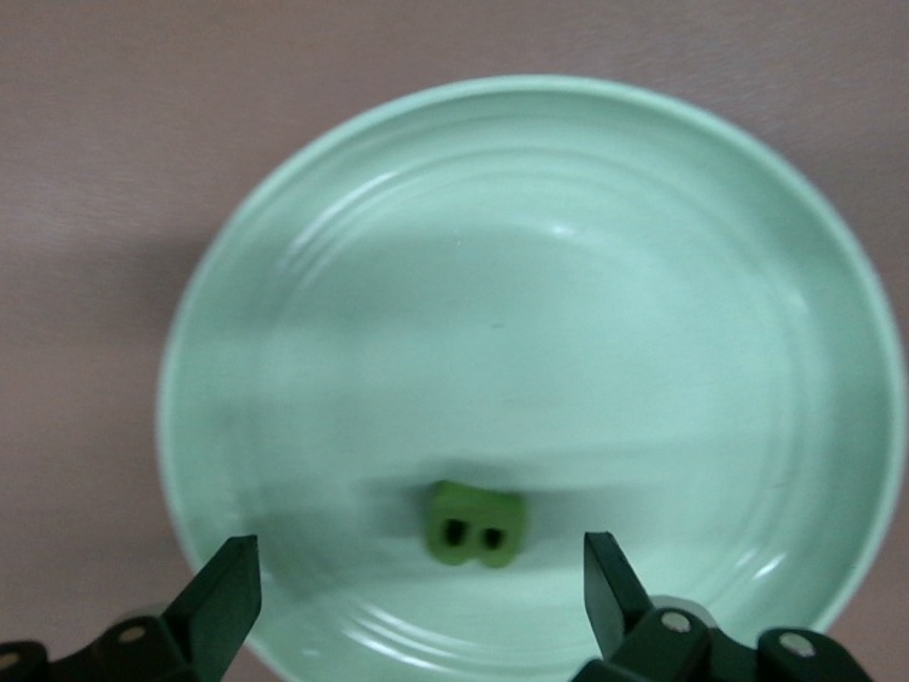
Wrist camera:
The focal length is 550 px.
1. you're the gripper. is the mint green plate at <554, 290> less than 3.6 cm from your fingertips? (Y/N)
N
